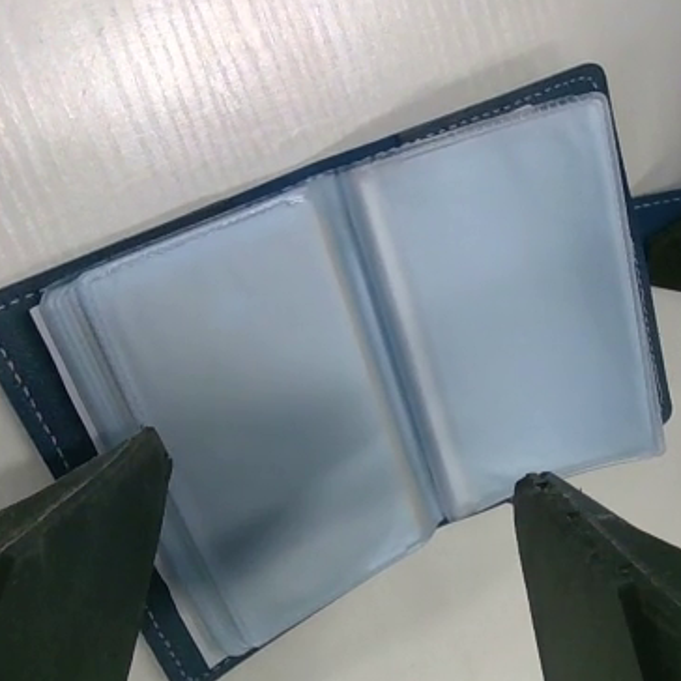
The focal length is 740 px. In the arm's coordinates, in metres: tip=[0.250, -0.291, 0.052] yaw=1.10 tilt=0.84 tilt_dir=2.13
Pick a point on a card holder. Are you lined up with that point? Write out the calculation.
Card holder: at (330, 247)
Where the gripper would land if lowered straight down: (297, 466)
Gap right in the image: about 0.008 m
Gap up in the image: about 0.048 m
Image right, in the arm's axes = (cos(yaw), sin(yaw)) = (cos(1.10), sin(1.10)) = (0.454, 0.891)
Image up, in the arm's axes = (-sin(yaw), cos(yaw)) = (-0.891, 0.454)
Move = gap right * image right + gap up * image up = 0.008 * (0.454, 0.891) + 0.048 * (-0.891, 0.454) = (-0.039, 0.029) m
Goal = tip + move = (0.250, -0.291) + (-0.039, 0.029) = (0.211, -0.262) m
Length of the move = sqrt((-0.039)^2 + 0.029^2) = 0.049 m
Lined up (within 0.02 m)? 0.049 >= 0.02, so no
